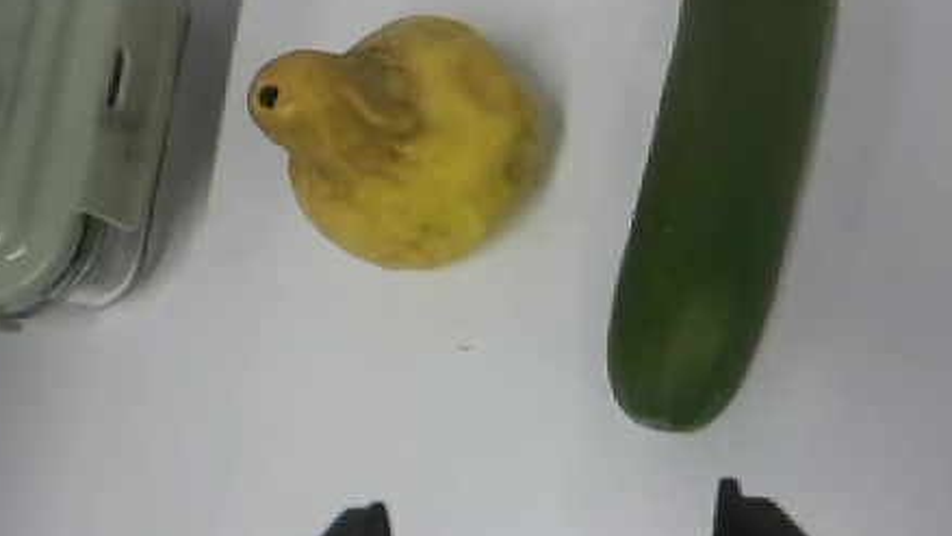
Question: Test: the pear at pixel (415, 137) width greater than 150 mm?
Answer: no

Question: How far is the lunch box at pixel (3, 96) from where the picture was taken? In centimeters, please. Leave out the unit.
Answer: 31.5

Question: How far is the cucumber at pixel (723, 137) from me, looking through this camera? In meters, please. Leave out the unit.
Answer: 0.286

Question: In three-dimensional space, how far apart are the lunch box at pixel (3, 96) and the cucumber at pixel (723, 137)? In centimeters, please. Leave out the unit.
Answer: 21.0

